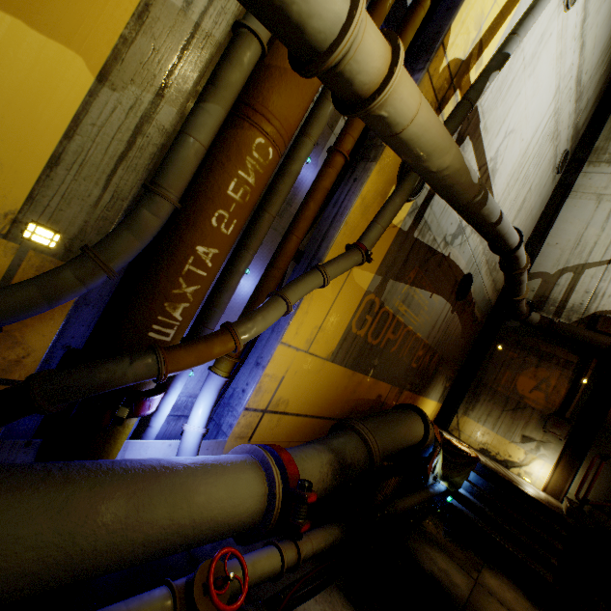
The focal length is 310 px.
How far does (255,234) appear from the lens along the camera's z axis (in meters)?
3.55

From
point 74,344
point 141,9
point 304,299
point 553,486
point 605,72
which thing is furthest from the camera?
point 605,72

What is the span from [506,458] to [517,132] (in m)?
9.58

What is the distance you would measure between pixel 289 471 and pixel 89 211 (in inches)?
126

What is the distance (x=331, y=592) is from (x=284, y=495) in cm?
111

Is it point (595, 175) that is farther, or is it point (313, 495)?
point (595, 175)

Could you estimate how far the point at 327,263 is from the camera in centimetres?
402

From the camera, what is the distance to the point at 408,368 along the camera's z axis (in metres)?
7.96

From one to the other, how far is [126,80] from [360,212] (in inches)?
124

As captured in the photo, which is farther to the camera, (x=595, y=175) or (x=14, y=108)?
(x=595, y=175)

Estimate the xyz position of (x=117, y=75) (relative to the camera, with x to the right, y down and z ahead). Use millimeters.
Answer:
(-1366, -1670, 2243)

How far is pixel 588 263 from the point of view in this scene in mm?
10396

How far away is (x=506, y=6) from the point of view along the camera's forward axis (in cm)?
528

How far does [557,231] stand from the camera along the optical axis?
11.2 m

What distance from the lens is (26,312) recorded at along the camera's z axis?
2.13 meters

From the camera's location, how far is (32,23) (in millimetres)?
1900

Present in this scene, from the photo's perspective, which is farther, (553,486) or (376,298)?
(553,486)

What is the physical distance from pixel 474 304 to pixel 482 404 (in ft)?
12.2

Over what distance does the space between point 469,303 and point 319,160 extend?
7391mm

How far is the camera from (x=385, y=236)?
523 centimetres

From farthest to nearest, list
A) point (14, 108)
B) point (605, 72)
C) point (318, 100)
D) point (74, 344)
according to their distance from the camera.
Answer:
point (605, 72)
point (318, 100)
point (74, 344)
point (14, 108)

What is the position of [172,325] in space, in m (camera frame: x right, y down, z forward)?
(-1.25, 0.19, 2.92)

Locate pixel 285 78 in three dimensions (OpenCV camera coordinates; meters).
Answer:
(-0.19, -2.09, 2.84)
